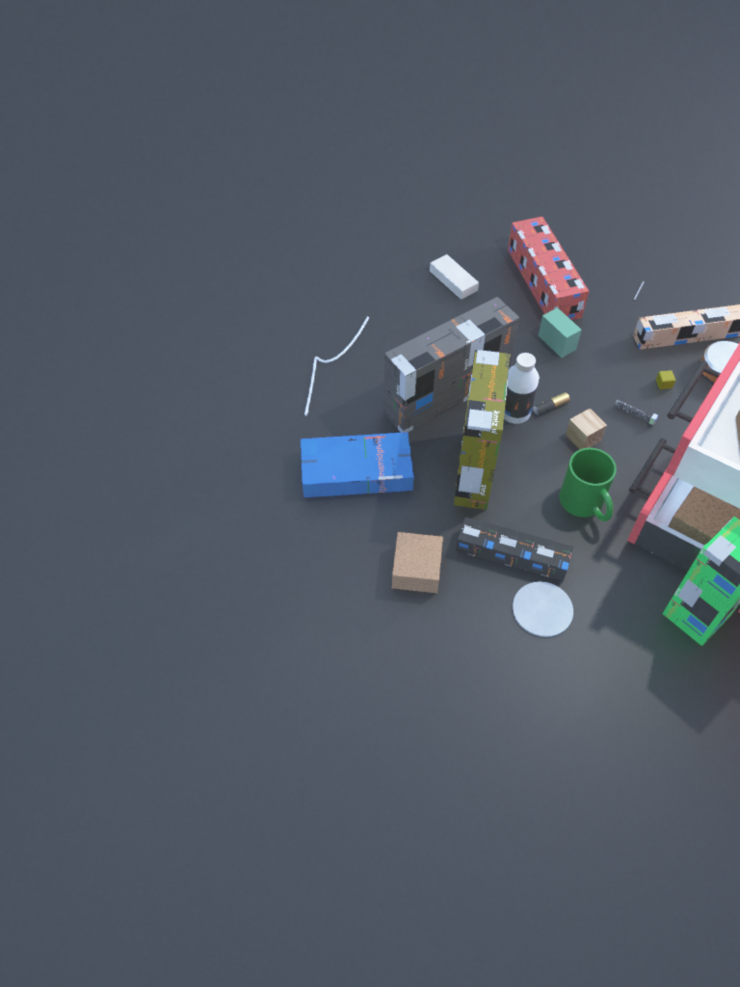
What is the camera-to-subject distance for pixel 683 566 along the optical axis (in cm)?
135.4

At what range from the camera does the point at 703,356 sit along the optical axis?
158.2 centimetres

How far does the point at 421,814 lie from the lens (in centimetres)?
116.4

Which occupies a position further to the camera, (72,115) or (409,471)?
(72,115)

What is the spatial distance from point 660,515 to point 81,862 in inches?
38.63

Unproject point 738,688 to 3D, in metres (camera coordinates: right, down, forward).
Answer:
(0.525, 0.278, 1.261)

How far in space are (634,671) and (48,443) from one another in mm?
1017

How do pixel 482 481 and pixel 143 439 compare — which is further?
pixel 143 439

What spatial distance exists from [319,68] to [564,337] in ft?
3.46

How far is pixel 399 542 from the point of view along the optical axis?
1.35m

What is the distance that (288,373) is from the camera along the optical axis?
1.60 metres

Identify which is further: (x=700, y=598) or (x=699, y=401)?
(x=699, y=401)

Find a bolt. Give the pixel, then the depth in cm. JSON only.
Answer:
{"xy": [637, 413], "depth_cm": 152.9}

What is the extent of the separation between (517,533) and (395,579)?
0.673 ft

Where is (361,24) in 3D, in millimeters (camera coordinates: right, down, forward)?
(-21, -1198, 2262)

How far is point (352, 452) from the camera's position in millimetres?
1449

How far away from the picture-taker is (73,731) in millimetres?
1228

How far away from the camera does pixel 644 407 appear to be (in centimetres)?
155.2
